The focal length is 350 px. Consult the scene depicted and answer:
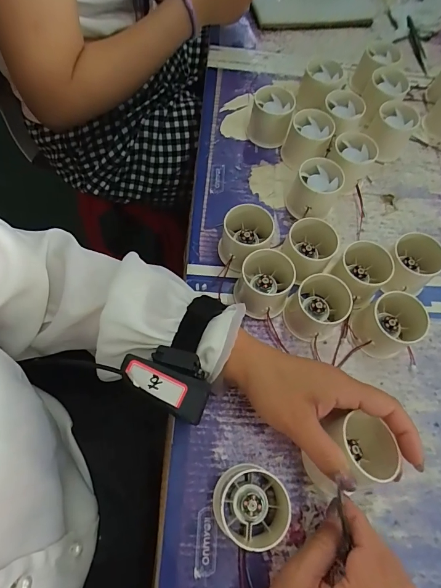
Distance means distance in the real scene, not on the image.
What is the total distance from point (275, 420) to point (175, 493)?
0.115 m

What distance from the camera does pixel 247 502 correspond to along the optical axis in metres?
0.270

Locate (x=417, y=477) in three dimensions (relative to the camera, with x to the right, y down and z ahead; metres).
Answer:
(0.176, 0.164, 0.313)

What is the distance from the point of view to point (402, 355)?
1.175ft

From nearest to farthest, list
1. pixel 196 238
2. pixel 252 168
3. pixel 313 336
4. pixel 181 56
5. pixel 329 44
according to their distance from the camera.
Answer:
pixel 313 336, pixel 196 238, pixel 252 168, pixel 329 44, pixel 181 56

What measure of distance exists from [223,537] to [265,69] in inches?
23.41

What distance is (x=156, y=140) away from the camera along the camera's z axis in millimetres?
584

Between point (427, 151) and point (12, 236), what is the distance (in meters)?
0.510

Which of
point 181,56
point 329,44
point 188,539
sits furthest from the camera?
point 181,56

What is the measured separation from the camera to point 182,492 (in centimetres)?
29.7

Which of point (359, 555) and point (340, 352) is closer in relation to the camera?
point (359, 555)

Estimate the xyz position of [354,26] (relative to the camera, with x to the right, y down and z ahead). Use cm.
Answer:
(22.0, -44.0, 57.5)

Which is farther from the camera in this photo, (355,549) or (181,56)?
(181,56)

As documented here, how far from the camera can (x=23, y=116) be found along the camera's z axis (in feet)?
2.002

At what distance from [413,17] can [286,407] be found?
2.232 feet

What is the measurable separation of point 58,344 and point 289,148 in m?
0.359

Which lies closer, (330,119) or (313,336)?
(313,336)

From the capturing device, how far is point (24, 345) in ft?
1.052

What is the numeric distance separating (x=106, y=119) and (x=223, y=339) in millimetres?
454

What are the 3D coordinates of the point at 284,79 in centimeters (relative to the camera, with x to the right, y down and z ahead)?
(9.2, -31.1, 50.7)

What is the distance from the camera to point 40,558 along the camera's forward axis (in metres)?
0.217

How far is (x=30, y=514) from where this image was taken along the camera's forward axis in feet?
0.700

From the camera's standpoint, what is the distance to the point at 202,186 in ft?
1.387
